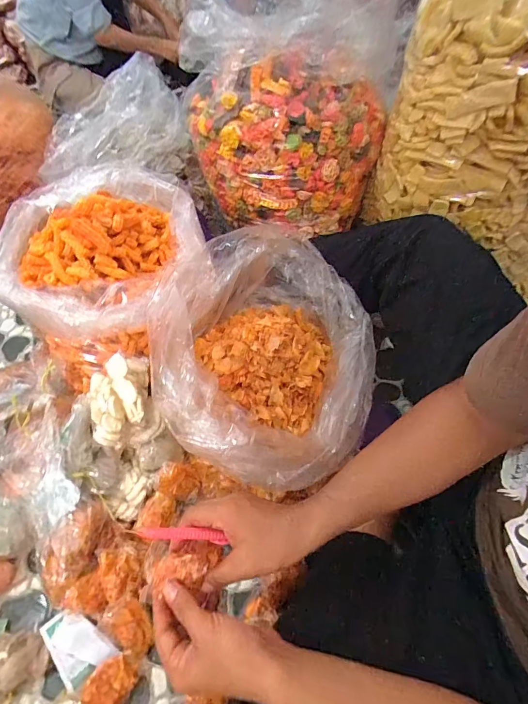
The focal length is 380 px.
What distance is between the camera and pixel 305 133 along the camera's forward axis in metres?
0.67

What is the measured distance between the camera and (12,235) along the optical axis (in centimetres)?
66.5

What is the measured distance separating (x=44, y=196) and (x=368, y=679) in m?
0.86

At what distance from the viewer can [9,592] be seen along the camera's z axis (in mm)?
558

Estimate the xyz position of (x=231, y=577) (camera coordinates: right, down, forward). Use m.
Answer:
(-0.033, 0.230, 0.384)

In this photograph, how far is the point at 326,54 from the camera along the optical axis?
1.976ft

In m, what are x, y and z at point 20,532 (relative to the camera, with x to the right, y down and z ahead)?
(-0.337, 0.249, 0.520)

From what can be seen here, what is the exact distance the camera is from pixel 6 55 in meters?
1.36

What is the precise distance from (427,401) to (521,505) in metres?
0.14

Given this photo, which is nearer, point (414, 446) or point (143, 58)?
point (414, 446)

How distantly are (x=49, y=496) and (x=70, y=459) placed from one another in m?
0.06

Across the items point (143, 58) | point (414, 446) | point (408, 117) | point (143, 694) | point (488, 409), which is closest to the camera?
point (488, 409)

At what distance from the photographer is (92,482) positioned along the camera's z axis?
0.58 m

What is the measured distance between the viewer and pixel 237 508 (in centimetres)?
40.1

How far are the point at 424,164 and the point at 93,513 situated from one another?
2.569 ft

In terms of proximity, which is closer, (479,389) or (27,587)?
(479,389)

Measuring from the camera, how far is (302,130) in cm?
65.9

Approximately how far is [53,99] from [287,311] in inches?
52.87

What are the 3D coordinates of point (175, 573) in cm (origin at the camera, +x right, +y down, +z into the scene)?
(-9.4, 23.4, 39.7)

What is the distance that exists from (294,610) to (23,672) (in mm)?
366

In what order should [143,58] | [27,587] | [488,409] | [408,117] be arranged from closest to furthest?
[488,409]
[27,587]
[408,117]
[143,58]

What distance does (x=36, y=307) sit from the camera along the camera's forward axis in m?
0.56

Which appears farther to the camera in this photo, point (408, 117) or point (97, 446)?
point (408, 117)
